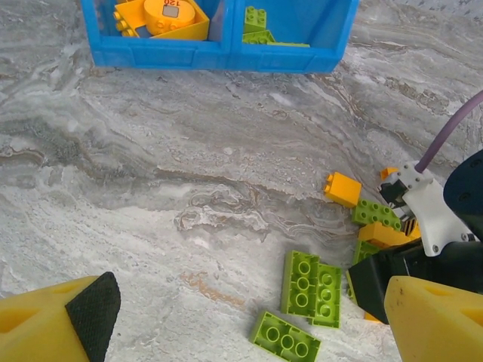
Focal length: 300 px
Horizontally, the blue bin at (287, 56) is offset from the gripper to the right.
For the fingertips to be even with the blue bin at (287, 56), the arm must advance 33 cm.
